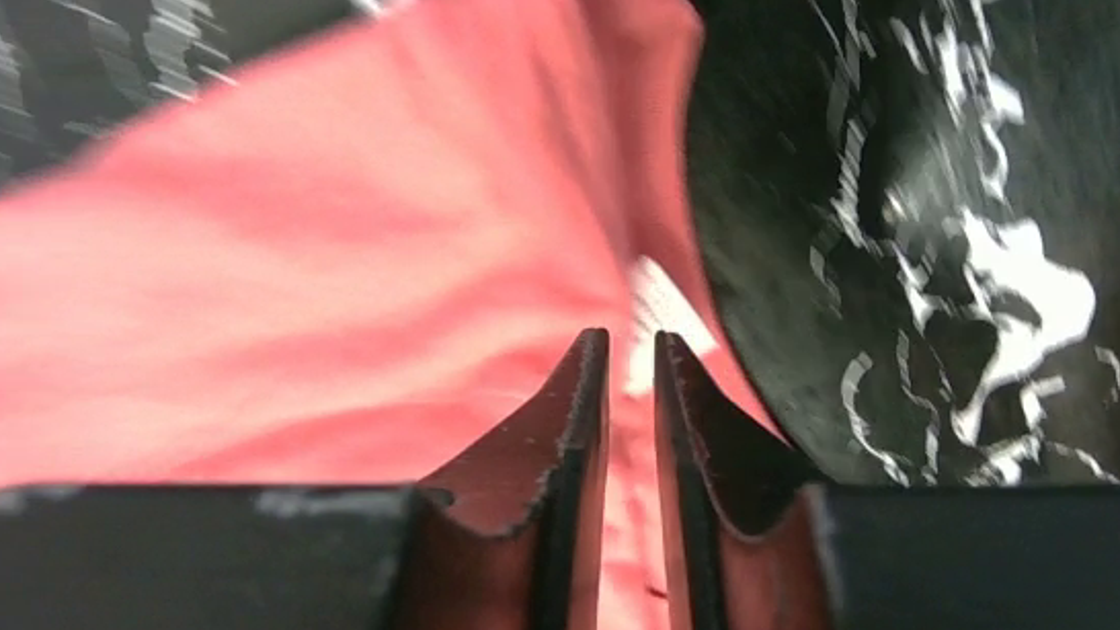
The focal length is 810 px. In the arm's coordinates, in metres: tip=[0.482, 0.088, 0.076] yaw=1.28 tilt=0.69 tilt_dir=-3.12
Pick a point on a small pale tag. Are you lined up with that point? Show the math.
Small pale tag: pixel (647, 290)
Spot straight below the gripper: (687, 276)
Offset right in the image ≈ -0.010 m
Offset up in the image ≈ -0.003 m
Image right, in the arm's axes = (cos(yaw), sin(yaw)) = (cos(1.28), sin(1.28)) = (0.287, 0.958)
Image up, in the arm's axes = (-sin(yaw), cos(yaw)) = (-0.958, 0.287)
Move = offset right · image right + offset up · image up = -0.010 · (0.287, 0.958) + (-0.003) · (-0.958, 0.287) = (0.000, -0.010) m
Goal = tip + move = (0.482, 0.088) + (0.000, -0.010) = (0.482, 0.078) m
Length of the move = √(0.000² + (-0.010)²) = 0.010 m
Lined up (within 0.02 m)? 0.010 < 0.02, so yes
